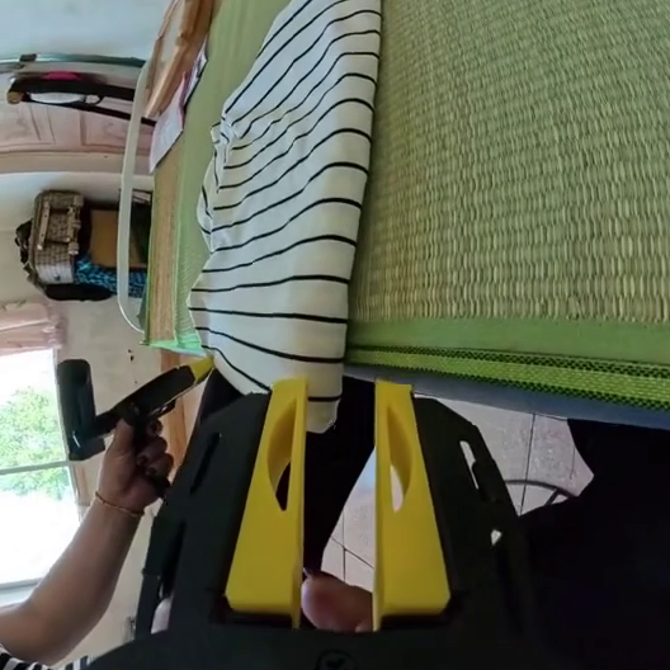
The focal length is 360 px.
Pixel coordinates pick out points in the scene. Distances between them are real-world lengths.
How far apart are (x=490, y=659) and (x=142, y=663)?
5.6 cm

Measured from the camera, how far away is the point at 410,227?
14.1cm

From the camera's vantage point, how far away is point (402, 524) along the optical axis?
67mm

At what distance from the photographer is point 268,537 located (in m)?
0.06

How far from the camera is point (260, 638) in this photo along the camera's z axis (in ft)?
0.14

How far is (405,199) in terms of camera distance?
143 millimetres

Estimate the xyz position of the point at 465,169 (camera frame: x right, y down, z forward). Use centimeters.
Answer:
(4.8, -6.4, 12.4)

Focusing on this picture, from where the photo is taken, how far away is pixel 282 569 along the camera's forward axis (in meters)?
0.06

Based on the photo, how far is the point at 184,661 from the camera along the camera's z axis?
37 millimetres

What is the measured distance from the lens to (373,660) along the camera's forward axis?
0.04m

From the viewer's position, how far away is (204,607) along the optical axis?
4.9 centimetres

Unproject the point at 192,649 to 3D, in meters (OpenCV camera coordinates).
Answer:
(-0.023, 0.048, 0.039)

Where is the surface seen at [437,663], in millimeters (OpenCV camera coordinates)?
(16, 48, 37)
